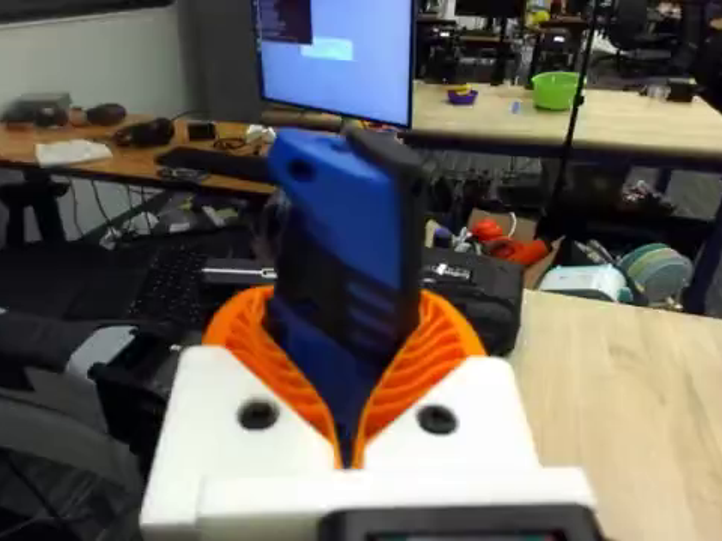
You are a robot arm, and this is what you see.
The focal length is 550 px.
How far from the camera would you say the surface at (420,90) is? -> about 9.2 ft
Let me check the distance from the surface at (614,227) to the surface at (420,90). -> about 3.9 ft
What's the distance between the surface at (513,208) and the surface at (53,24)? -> about 7.8 ft
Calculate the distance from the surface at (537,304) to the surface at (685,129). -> about 6.1 ft
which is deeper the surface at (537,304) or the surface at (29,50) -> the surface at (29,50)
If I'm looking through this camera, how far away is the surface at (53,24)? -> about 7.7 ft
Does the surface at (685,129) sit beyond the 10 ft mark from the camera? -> no
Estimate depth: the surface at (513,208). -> about 9.7 ft
